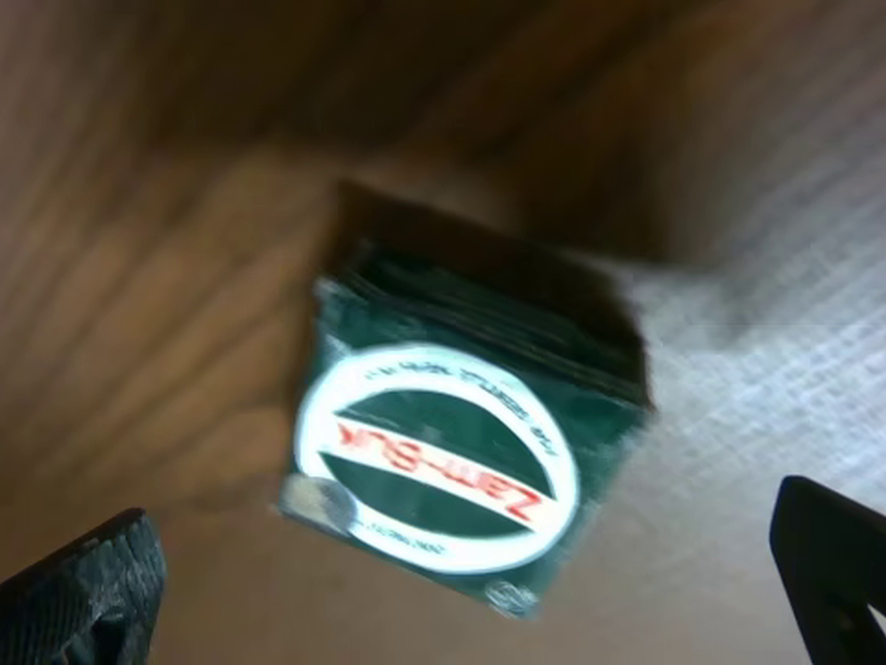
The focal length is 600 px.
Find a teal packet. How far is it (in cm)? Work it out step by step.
Position in the image: (475, 407)
Endpoints: (309, 374), (604, 491)
Span in pixels = √((604 − 309)² + (491 − 374)²) = 317 px
Real span ≈ 6.0 cm
Distance = focal length × real span ÷ span in pixels = 600 × 6.0 ÷ 317 = 11.4 cm
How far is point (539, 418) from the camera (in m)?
0.107
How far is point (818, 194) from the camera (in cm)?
10.4
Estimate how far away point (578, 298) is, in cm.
12.2
